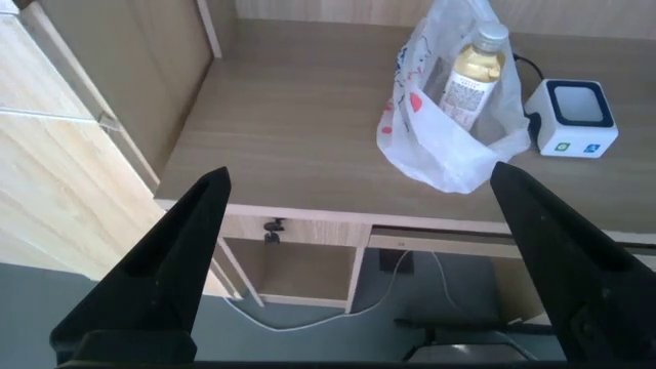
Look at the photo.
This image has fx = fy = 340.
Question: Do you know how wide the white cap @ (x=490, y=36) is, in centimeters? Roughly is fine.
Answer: Probably around 4 cm.

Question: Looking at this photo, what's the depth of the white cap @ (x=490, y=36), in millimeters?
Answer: Estimated at 398 mm.

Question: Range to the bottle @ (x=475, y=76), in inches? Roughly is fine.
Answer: It's 17 in away.

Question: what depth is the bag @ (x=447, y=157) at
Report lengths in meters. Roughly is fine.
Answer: Its depth is about 0.43 m.

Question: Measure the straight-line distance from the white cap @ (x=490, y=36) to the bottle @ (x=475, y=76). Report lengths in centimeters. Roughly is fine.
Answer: My estimate is 5 cm.

